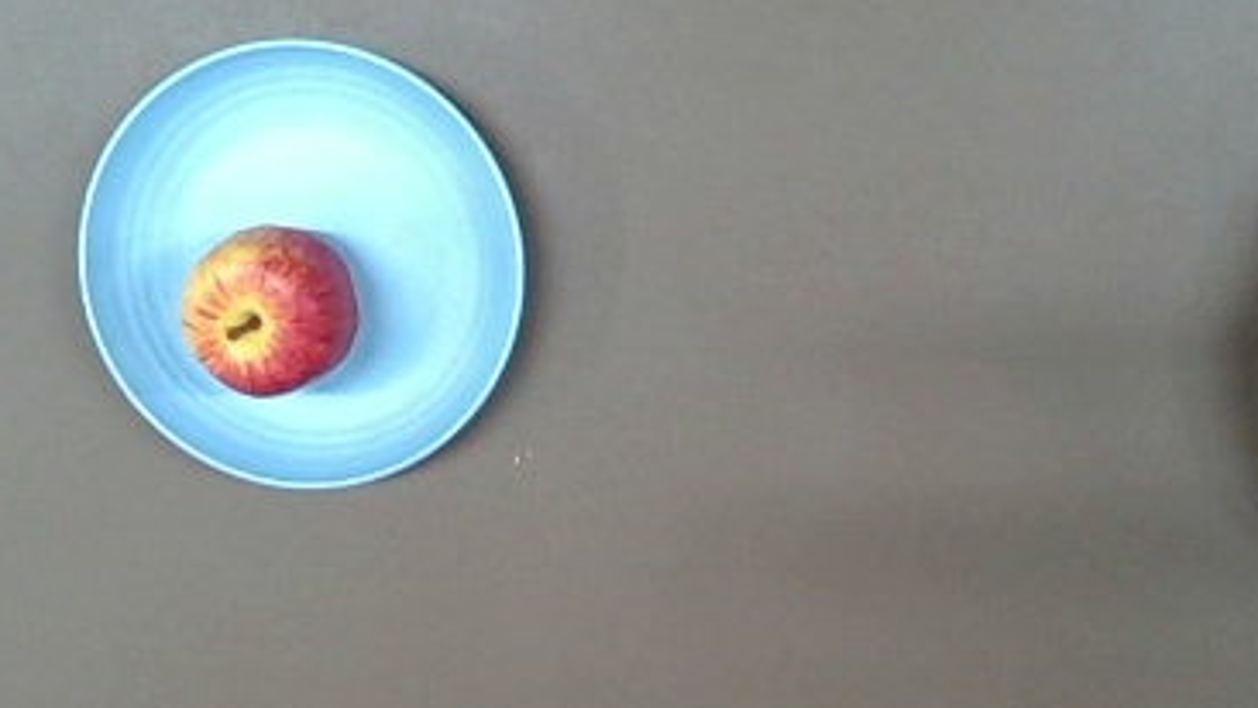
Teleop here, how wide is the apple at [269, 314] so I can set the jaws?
approx. 7.2 centimetres
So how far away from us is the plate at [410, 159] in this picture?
approx. 60.0 centimetres
